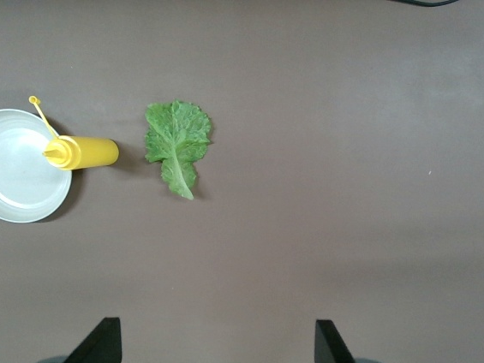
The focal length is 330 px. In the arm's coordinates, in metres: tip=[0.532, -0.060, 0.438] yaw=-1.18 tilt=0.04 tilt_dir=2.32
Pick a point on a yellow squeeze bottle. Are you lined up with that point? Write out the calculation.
Yellow squeeze bottle: at (66, 151)
Spot straight below the gripper: (243, 208)
Offset right in the picture ~ -0.232 m
Offset up in the picture ~ 0.099 m
Picture right, in the arm's axes = (cos(yaw), sin(yaw)) = (cos(-1.18), sin(-1.18)) = (0.381, -0.925)
Picture up, in the arm's axes = (-sin(yaw), cos(yaw)) = (0.925, 0.381)
Move = offset right * picture right + offset up * picture up = -0.232 * (0.381, -0.925) + 0.099 * (0.925, 0.381) = (0.003, 0.252) m
Goal = tip + move = (0.532, -0.060) + (0.003, 0.252) = (0.535, 0.192) m
Length of the move = sqrt(0.003**2 + 0.252**2) = 0.252 m
Lined up (within 0.02 m)? 0.252 >= 0.02, so no
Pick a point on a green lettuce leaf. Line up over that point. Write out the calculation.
Green lettuce leaf: at (176, 140)
Spot straight below the gripper: (243, 208)
Offset right in the picture ~ -0.112 m
Offset up in the picture ~ 0.120 m
Picture right, in the arm's axes = (cos(yaw), sin(yaw)) = (cos(-1.18), sin(-1.18)) = (0.381, -0.925)
Picture up, in the arm's axes = (-sin(yaw), cos(yaw)) = (0.925, 0.381)
Move = offset right * picture right + offset up * picture up = -0.112 * (0.381, -0.925) + 0.120 * (0.925, 0.381) = (0.068, 0.149) m
Goal = tip + move = (0.532, -0.060) + (0.068, 0.149) = (0.600, 0.089) m
Length of the move = sqrt(0.068**2 + 0.149**2) = 0.164 m
Lined up to begin with (within 0.02 m)? 0.164 >= 0.02, so no
